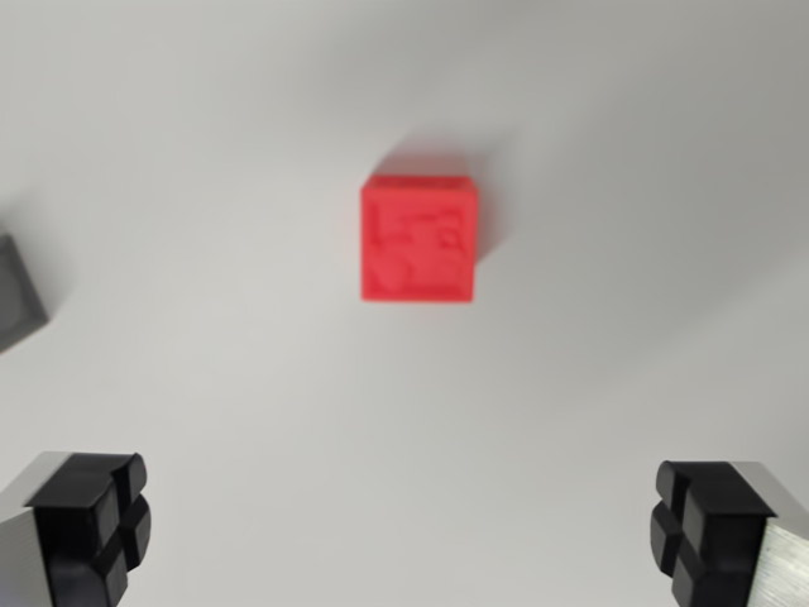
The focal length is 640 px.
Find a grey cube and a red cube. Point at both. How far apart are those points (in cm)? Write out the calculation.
Grey cube: pixel (23, 315), depth ≈ 34.3 cm
Red cube: pixel (420, 220), depth ≈ 29.6 cm
Difference across the image ≈ 21.5 cm
Depth difference = 34.3 - 29.6 = 4.7 cm
Straight-line distance = √(difference across the image² + depth difference²) = √(21.5² + 4.7²) = 22.0 cm
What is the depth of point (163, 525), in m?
0.401
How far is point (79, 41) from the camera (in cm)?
31.9
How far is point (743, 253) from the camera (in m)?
0.348
